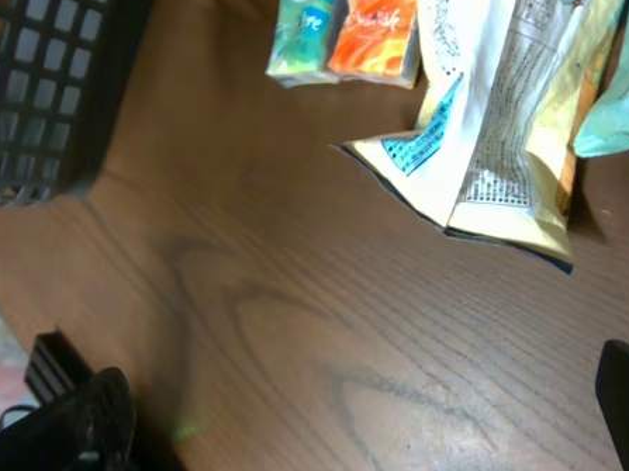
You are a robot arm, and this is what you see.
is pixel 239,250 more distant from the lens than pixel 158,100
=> No.
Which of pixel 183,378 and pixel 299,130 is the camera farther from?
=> pixel 183,378
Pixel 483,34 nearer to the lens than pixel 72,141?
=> Yes.
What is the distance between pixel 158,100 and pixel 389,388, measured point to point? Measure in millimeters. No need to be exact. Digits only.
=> 340
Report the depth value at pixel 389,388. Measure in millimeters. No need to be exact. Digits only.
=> 280
